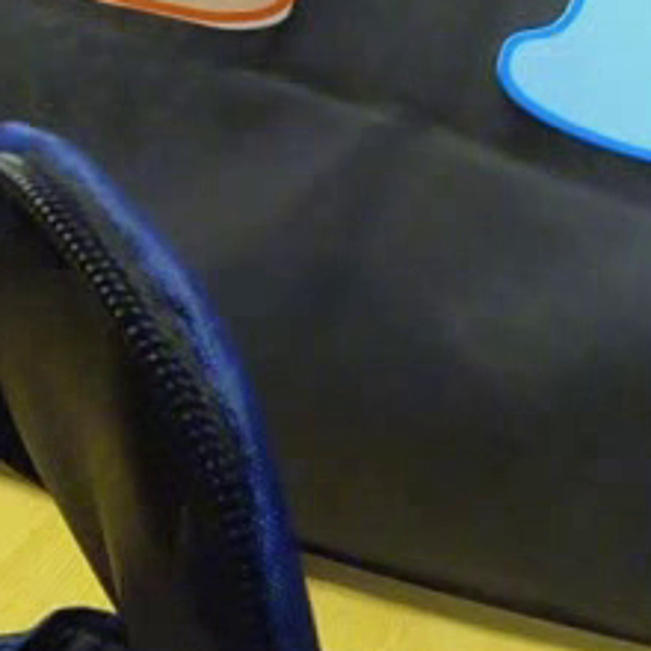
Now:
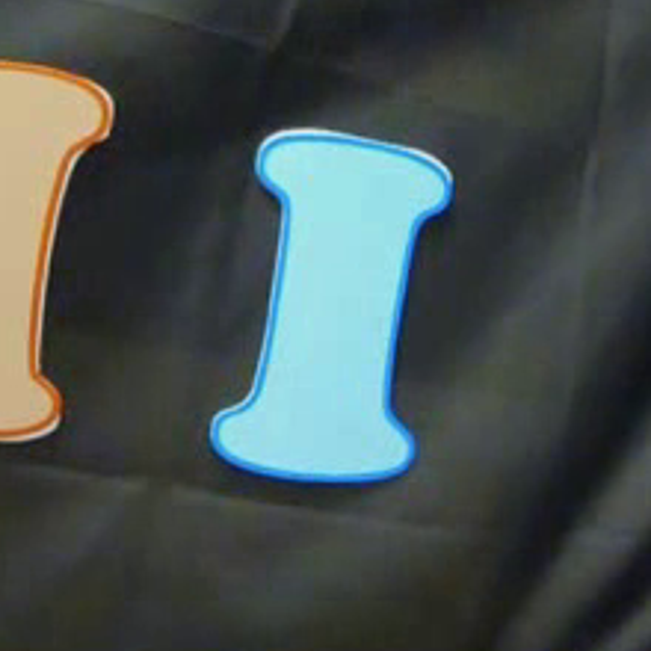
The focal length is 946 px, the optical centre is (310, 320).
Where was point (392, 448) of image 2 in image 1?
out of view
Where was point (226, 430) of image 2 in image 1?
[521, 58]
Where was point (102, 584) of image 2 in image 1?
[305, 260]
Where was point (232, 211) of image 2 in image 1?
out of view
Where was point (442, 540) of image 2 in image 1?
out of view
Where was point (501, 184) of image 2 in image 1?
out of view
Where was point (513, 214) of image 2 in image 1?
out of view
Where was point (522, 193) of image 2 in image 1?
out of view
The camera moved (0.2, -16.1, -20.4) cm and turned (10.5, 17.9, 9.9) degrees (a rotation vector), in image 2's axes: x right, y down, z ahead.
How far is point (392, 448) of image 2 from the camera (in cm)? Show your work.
Match in image 1: out of view, so can't triangulate
Estimated depth: about 75.1 cm
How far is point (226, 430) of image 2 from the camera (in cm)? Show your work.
Match in image 1: (521, 58)
Lens distortion: too large to triangulate
Estimated depth: about 71.2 cm
